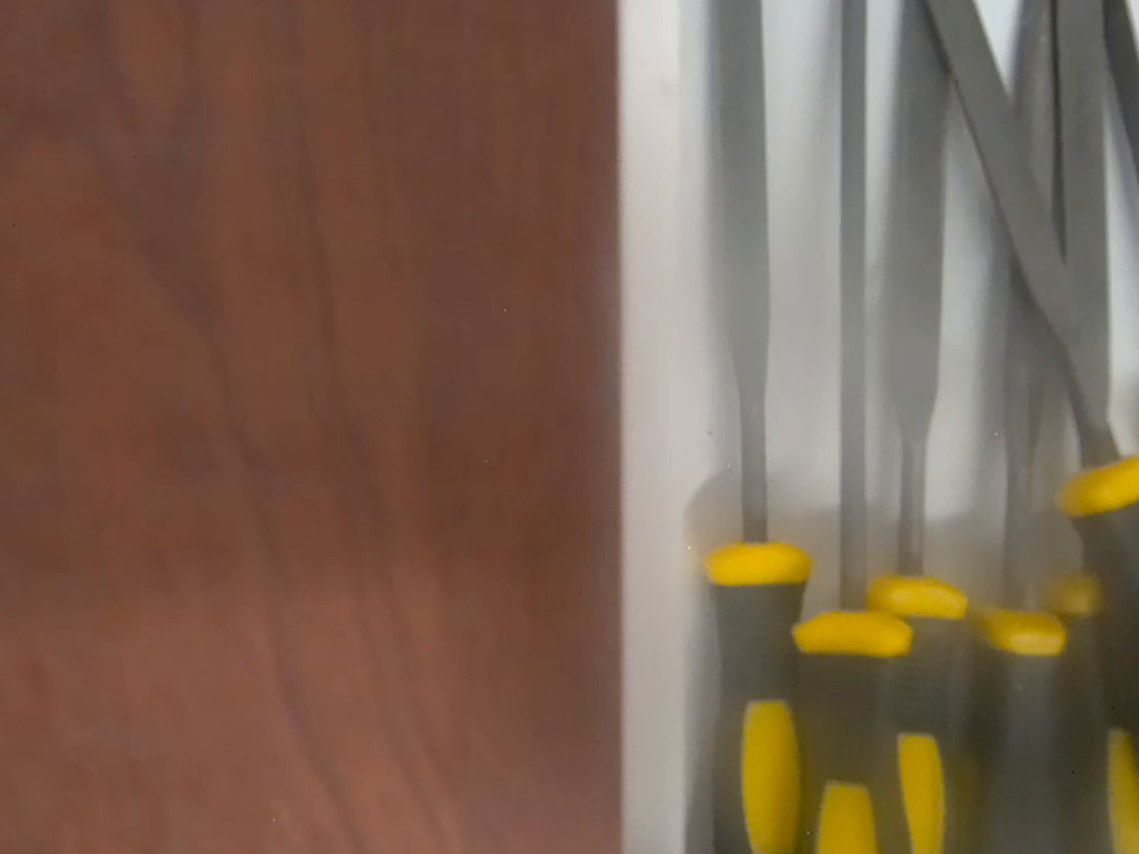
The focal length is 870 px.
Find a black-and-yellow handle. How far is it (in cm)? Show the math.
Location: (853, 644)
Edges: (799, 849), (909, 847)
Apparent span = √((909 - 799)² + (849 - 847)²) = 110 px
True span ≈ 1.5 cm
Distance = focal length × true span / apparent span = 870 × 1.5 / 110 = 11.9 cm
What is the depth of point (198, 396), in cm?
14.8
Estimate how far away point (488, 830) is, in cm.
15.1
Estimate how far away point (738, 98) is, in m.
0.147
